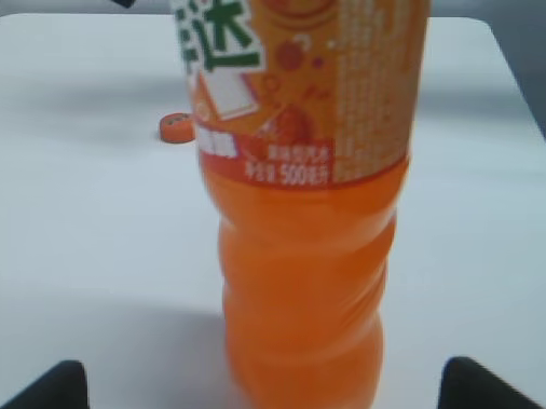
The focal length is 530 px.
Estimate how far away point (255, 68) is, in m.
0.109
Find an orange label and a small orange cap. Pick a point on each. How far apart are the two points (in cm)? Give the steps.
Orange label: at (302, 85), depth ≈ 10.9 cm
Small orange cap: at (176, 124), depth ≈ 38.9 cm
Difference across the image ≈ 8.5 cm
Depth difference = 38.9 - 10.9 = 28.0 cm
Straight-line distance = √(difference across the image² + depth difference²) = √(8.5² + 28.0²) = 29.3 cm
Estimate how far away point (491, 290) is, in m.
0.256
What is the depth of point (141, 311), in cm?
25.3
